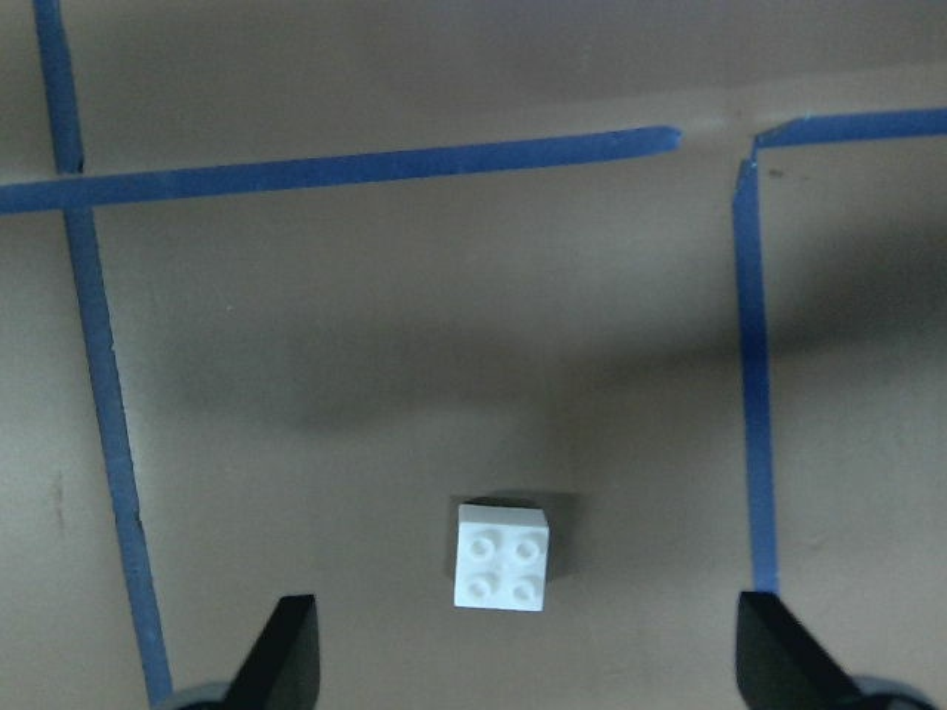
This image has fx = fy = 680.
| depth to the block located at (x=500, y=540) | 9 in |
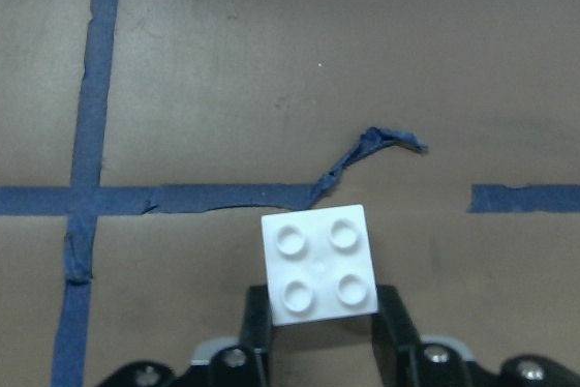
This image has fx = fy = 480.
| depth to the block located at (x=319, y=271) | 6 in |
